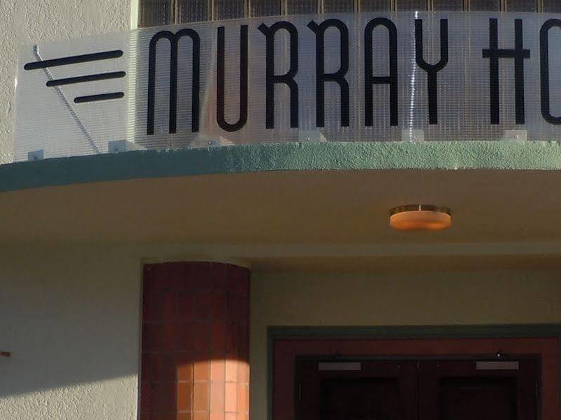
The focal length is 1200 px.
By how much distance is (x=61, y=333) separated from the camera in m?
7.79

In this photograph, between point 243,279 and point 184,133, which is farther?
point 243,279

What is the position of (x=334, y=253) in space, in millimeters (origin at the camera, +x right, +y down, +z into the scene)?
(347, 278, 7693)

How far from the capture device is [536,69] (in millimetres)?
6331

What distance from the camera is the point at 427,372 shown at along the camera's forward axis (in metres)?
10.7

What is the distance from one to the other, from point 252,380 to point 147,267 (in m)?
1.12

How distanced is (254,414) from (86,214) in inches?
80.9

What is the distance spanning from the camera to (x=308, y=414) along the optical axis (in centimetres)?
1069

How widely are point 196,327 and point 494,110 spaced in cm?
248

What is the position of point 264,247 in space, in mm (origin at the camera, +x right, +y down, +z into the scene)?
(-99, 240, 7752)

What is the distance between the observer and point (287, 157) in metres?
5.94

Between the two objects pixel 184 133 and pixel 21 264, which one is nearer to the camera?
pixel 184 133

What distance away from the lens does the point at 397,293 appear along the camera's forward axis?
822 centimetres

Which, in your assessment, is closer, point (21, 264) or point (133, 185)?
point (133, 185)

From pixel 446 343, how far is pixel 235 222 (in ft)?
9.85

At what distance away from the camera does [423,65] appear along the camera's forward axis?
21.0ft

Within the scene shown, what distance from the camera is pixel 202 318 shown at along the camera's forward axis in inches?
302

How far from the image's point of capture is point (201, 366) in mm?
7609

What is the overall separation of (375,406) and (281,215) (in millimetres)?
4248

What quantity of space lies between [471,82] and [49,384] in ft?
10.9

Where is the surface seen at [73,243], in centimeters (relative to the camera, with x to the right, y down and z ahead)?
(-130, 22, 784)
